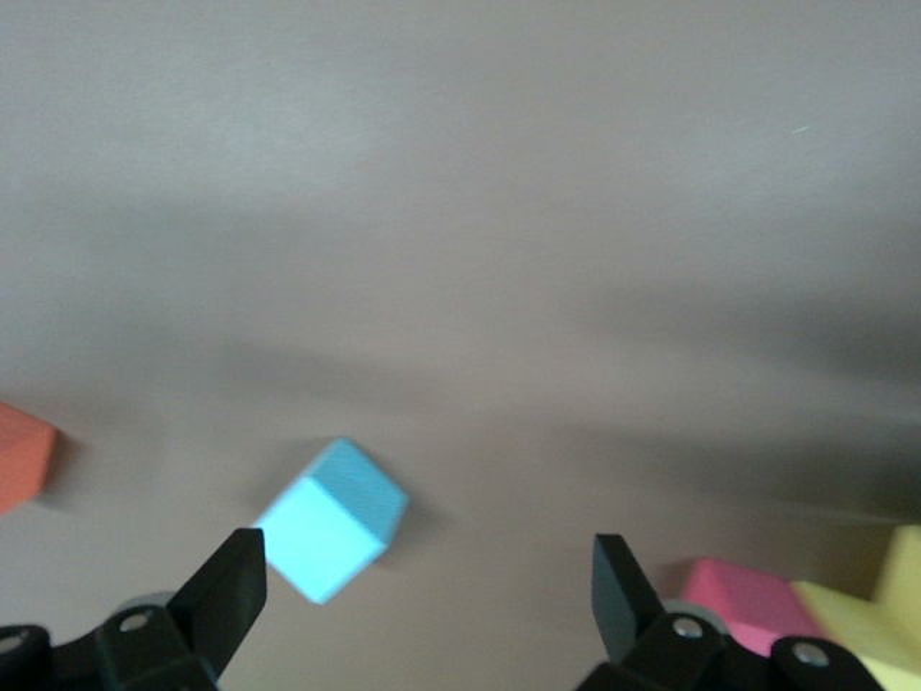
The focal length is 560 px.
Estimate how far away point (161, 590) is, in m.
0.41
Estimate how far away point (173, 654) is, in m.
0.09
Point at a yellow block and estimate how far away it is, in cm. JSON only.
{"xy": [855, 622], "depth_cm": 32.2}
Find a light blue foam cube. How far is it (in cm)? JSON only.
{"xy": [327, 526], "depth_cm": 31.2}
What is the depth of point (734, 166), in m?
0.30
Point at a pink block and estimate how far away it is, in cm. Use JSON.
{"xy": [756, 603], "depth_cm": 31.9}
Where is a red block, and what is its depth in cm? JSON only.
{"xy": [26, 438], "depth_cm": 36.7}
